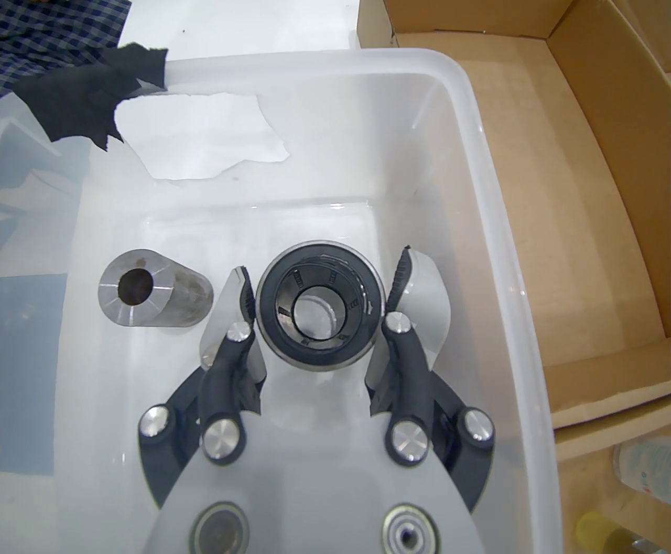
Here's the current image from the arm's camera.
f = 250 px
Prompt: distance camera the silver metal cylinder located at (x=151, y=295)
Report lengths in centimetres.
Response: The depth is 11.7 centimetres.

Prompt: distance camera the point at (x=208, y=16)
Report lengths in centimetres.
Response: Roughly 23.6 centimetres from the viewpoint.

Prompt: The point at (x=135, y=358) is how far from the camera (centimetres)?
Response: The depth is 15.9 centimetres.

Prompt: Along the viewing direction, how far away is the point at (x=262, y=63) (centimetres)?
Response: About 9.3 centimetres from the camera.

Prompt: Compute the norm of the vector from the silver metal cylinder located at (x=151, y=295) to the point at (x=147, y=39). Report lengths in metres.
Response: About 0.278 metres apart.

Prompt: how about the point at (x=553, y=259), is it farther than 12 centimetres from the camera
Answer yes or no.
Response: yes

